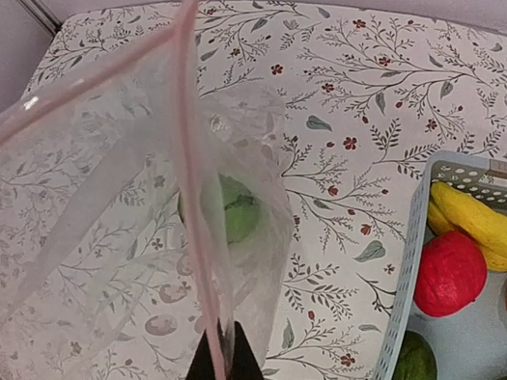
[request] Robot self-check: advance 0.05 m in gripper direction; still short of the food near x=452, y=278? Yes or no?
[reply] yes
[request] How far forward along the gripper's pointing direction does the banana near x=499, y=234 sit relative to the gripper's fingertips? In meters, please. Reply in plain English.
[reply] Still 0.10 m.
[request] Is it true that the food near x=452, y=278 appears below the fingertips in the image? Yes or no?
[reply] No.
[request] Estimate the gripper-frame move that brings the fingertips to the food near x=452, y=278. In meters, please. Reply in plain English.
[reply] The hand-frame displacement from the fingertips to the food near x=452, y=278 is 0.19 m right, 0.09 m down and 0.09 m forward.
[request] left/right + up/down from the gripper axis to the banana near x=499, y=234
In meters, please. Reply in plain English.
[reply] Move the gripper 0.25 m right and 0.06 m down.
